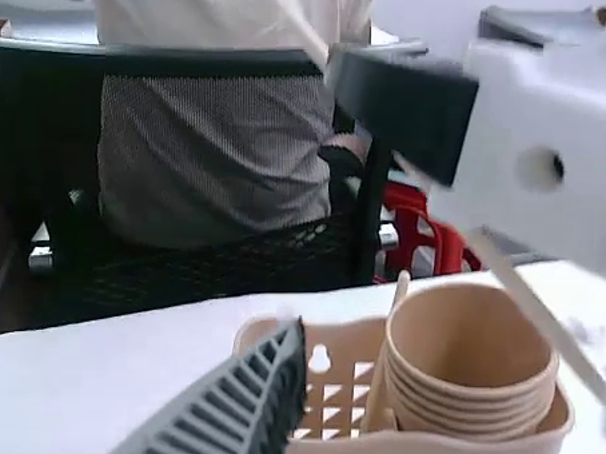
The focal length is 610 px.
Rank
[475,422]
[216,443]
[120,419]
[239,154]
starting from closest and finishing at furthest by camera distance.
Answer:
1. [216,443]
2. [475,422]
3. [120,419]
4. [239,154]

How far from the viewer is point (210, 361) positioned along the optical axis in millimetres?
455

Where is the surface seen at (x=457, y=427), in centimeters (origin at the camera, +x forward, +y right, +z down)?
(24.1, 6.1, 7.9)

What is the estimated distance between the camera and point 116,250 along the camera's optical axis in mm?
828

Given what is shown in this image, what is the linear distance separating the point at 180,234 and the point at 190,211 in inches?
1.61

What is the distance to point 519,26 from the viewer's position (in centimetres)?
222.3

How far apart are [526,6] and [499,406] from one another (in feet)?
8.377

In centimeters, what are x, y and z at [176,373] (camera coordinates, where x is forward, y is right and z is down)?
(44.5, -9.0, 10.5)

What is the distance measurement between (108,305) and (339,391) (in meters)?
0.527

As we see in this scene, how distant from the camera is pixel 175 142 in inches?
28.57

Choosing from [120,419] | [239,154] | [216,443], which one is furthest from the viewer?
[239,154]

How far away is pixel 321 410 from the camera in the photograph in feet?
1.039

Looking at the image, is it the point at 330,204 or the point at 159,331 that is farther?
the point at 330,204

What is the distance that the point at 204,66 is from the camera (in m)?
0.622

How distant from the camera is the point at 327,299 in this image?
0.511 meters

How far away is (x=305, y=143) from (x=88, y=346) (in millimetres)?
391

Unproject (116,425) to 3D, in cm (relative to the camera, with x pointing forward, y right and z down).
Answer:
(41.1, -12.2, 13.0)

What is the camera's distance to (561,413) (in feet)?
0.828

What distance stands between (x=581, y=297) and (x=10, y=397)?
0.451 metres

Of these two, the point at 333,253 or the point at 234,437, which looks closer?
the point at 234,437

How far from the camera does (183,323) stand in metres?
0.482

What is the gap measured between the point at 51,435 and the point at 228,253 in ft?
1.280

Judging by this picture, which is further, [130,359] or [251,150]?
[251,150]
